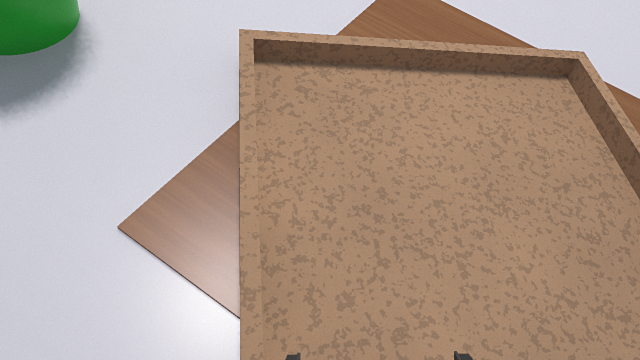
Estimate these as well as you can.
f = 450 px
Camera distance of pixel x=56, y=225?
177 mm.
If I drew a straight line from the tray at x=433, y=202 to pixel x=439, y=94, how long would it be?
75 mm.
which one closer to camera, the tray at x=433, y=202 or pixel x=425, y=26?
The tray at x=433, y=202.
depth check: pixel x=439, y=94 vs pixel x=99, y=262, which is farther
Pixel x=439, y=94.
